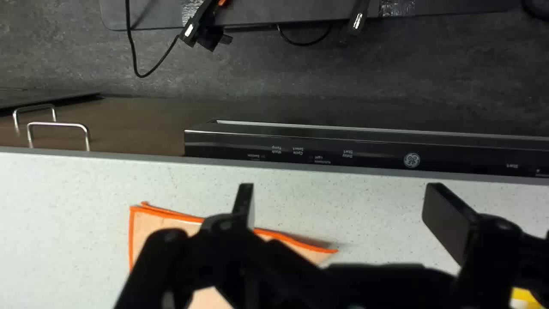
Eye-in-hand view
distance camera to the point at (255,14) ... 18.1 inches.
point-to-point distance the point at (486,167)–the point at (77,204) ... 21.9 inches.
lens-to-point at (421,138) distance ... 17.8 inches.
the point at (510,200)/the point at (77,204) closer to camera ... The point at (510,200).
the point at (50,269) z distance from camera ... 18.2 inches.
